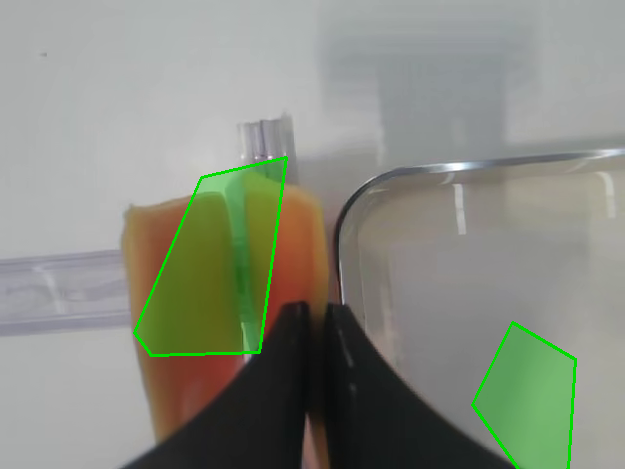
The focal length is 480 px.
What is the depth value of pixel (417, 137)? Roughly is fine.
The depth is 8 inches.
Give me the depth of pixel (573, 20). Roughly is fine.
7 inches or so.
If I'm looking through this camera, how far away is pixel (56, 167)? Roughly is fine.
Roughly 8 inches.
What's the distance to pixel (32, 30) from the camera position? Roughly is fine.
About 8 inches from the camera.
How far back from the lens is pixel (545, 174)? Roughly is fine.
Depth: 8 inches.
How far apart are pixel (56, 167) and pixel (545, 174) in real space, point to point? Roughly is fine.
Approximately 8 inches.
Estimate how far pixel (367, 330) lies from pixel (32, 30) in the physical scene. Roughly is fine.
That's roughly 8 inches.
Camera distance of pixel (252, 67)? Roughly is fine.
Estimated at 8 inches.
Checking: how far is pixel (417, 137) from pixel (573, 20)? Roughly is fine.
~3 inches
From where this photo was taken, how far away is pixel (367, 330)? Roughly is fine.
Depth: 9 inches.
